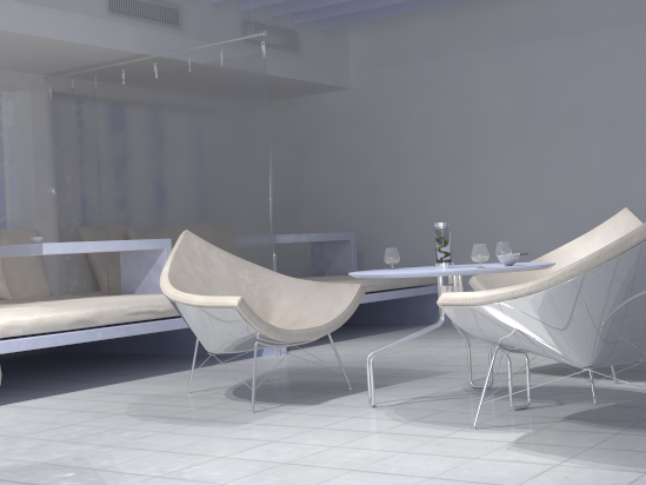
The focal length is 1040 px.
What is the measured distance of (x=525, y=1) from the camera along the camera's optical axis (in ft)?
26.6

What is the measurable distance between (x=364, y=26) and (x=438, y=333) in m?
3.04

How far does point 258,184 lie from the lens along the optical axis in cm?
640

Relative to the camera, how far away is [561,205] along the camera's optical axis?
8.01 metres

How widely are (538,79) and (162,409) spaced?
15.7 feet

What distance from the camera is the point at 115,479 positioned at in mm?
3063

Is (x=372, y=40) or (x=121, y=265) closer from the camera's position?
(x=121, y=265)

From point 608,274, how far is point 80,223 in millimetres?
4846

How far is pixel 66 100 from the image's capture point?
290 inches

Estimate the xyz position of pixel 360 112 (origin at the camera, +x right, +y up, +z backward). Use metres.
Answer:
(0.32, 1.13, -9.00)

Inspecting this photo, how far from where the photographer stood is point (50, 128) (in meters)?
7.53

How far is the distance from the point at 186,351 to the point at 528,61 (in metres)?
3.54

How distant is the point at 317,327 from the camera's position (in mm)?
4473

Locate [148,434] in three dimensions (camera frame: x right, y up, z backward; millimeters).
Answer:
(-632, -697, -3793)

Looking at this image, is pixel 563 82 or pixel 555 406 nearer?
pixel 555 406

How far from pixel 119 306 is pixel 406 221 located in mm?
3930

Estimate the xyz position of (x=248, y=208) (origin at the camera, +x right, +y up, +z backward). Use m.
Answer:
(-0.46, 0.21, -6.45)

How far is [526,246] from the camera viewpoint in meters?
8.18

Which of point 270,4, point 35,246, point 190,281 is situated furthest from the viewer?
point 270,4

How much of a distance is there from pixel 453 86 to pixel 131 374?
158 inches

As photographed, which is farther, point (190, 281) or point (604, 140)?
point (604, 140)

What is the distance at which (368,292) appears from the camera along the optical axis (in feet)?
24.5

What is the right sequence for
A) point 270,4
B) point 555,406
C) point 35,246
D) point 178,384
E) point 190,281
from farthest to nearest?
point 270,4
point 35,246
point 178,384
point 190,281
point 555,406
